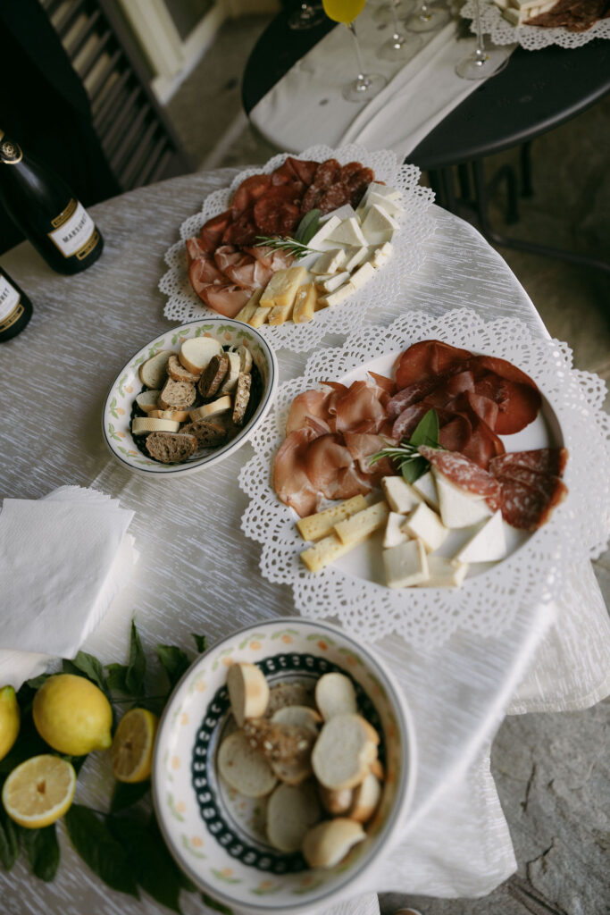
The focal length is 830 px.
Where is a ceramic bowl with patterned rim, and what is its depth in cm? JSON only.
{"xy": [135, 386], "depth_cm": 93.5}
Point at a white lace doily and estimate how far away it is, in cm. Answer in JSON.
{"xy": [363, 298], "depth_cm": 94.3}
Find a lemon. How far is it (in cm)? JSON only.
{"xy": [72, 715], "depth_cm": 71.2}
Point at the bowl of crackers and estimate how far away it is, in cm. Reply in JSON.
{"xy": [190, 396], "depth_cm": 90.9}
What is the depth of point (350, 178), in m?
1.032
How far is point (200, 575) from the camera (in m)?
0.811
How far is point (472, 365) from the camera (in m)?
0.825
